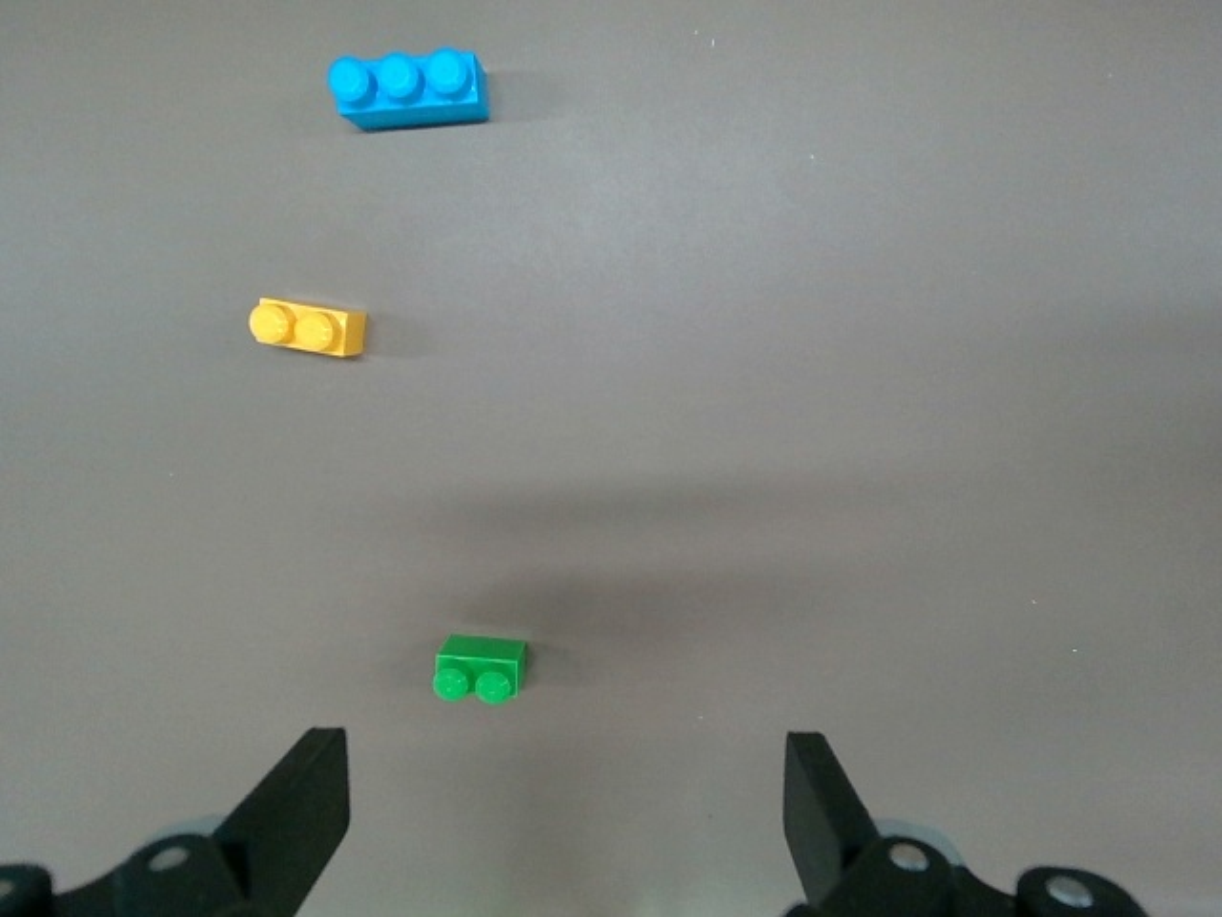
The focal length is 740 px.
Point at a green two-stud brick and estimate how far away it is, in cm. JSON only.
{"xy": [482, 669], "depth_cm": 55.3}
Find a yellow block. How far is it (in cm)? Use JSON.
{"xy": [308, 329], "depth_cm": 50.2}
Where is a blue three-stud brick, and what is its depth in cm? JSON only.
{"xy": [407, 88], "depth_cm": 47.0}
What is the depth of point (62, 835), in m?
0.632
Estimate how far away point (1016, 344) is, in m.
0.539
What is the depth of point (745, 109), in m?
0.514
